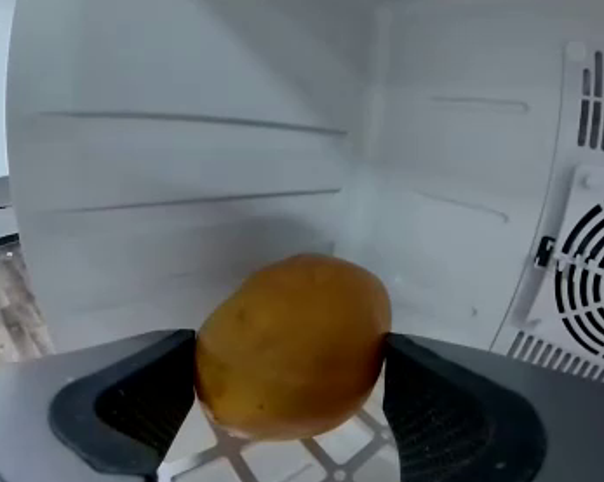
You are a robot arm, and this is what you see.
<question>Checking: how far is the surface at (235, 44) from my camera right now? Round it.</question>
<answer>~10 cm.</answer>
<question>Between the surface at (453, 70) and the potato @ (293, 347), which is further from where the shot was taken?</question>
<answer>The surface at (453, 70).</answer>
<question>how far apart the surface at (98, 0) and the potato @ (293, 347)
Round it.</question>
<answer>~15 cm.</answer>
